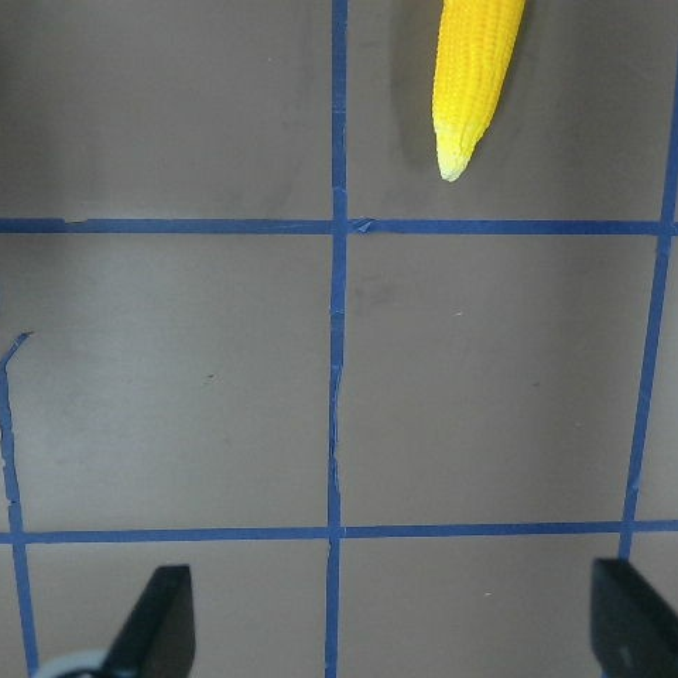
Prompt: From the fingertips, how far forward (along the gripper axis) is the cob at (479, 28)? In mm, please. Digits only.
Response: 267

Prompt: Lateral offset, tool tip to the cob? In mm, please.
Response: right 73

